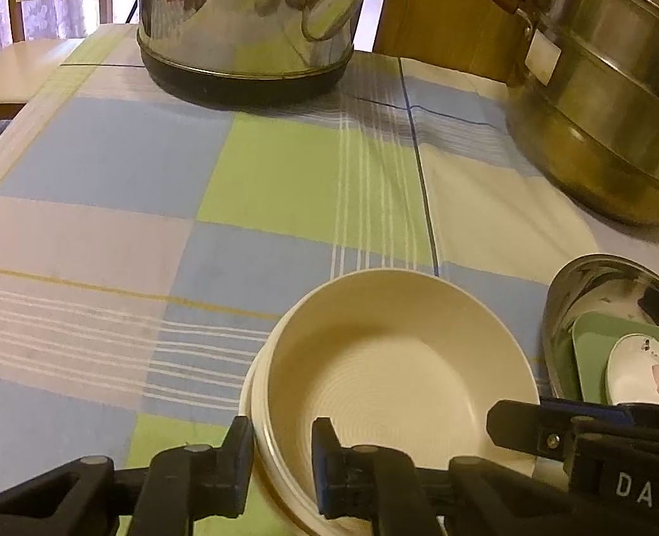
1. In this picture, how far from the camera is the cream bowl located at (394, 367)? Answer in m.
Roughly 0.205m from the viewpoint.
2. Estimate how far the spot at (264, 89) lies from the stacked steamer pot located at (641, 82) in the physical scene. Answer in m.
About 0.338m.
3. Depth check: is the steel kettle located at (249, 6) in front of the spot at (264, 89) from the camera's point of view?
yes
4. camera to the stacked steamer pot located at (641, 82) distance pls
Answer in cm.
Roughly 31.4cm from the viewpoint.
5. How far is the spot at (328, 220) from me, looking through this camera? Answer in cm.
I'd say 35.3cm.
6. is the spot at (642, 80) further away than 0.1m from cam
yes
